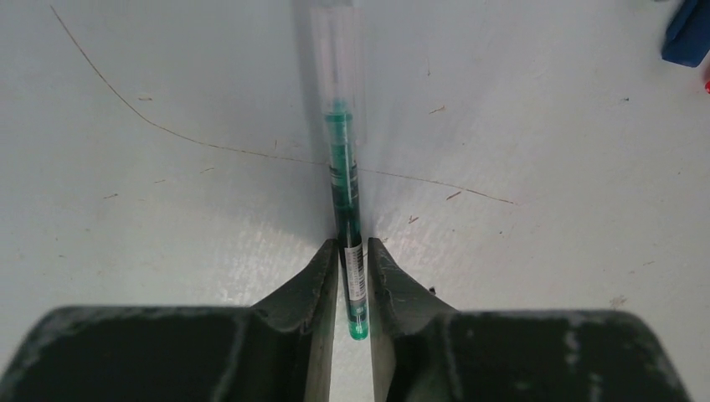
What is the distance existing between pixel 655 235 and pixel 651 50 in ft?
0.322

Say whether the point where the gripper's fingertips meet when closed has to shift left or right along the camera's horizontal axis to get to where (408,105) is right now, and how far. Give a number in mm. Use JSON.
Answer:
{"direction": "right", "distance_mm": 20}

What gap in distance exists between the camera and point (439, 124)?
130 mm

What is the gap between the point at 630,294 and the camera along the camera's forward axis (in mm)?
201

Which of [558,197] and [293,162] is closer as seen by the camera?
[293,162]

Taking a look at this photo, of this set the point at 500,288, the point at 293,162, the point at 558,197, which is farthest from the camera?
the point at 500,288

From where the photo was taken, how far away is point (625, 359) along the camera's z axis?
3.2 centimetres

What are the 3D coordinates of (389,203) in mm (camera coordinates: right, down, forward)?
(13, 1, 145)

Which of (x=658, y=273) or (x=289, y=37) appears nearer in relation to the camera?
(x=289, y=37)

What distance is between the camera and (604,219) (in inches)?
6.60

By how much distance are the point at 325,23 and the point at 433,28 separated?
34 mm

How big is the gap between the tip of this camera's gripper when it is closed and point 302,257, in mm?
22

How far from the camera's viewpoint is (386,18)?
10.9cm

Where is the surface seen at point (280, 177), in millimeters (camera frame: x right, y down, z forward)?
(-28, -9, 131)

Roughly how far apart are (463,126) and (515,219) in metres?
0.054

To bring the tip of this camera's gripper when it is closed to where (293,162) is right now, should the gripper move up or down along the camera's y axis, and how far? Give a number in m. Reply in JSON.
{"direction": "up", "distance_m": 0.032}

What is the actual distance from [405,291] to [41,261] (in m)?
0.139

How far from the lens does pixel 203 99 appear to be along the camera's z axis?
113 millimetres

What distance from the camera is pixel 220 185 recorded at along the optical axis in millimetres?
130

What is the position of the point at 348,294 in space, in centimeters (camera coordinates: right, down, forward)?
(-0.4, 4.2, 16.3)

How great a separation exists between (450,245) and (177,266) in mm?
116

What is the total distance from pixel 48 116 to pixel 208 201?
5.3 centimetres

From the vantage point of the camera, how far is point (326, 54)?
4.39 inches

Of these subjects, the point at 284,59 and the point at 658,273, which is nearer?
the point at 284,59

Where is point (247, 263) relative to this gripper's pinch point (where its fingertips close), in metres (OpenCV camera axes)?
(-0.043, 0.008, 0.000)

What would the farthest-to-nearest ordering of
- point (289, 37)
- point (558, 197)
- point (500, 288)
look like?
point (500, 288) > point (558, 197) > point (289, 37)

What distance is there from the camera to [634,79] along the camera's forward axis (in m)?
0.132
